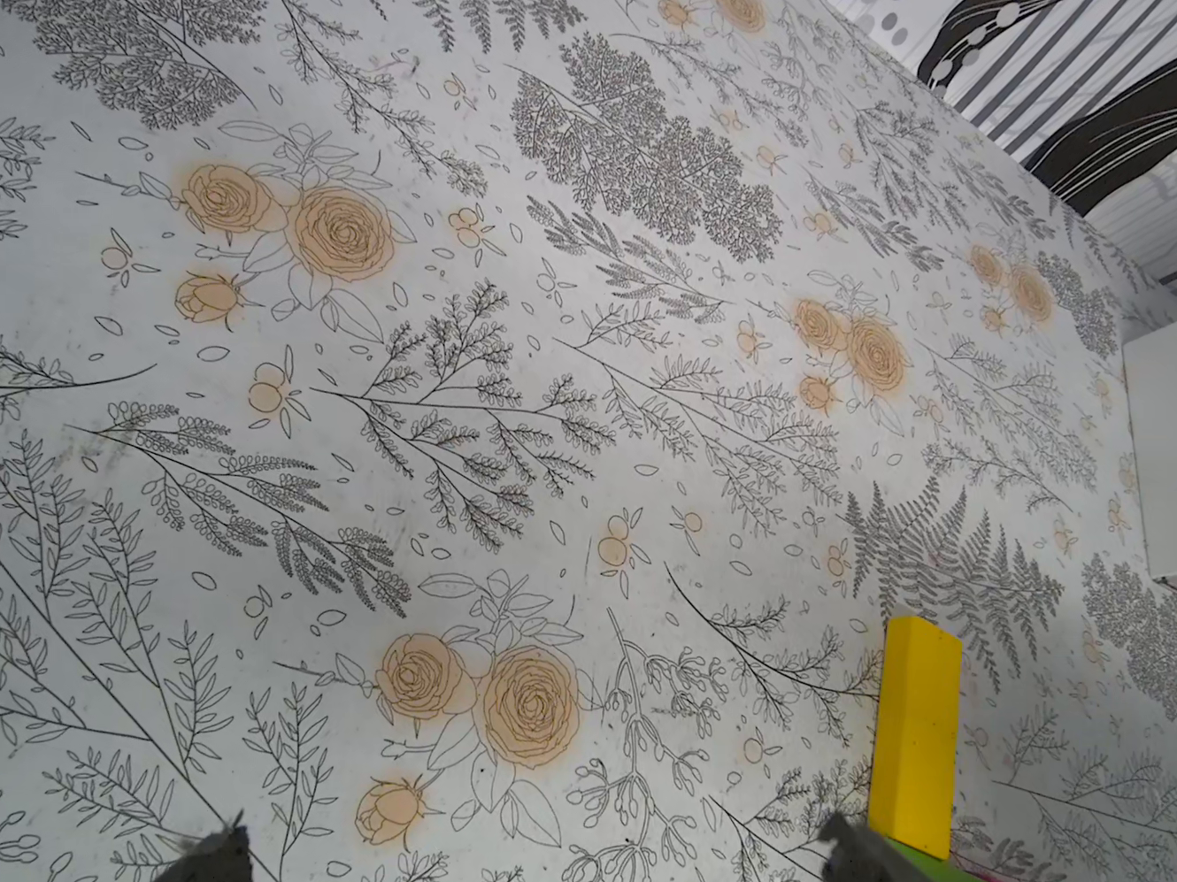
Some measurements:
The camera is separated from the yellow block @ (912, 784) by 9.6 inches.
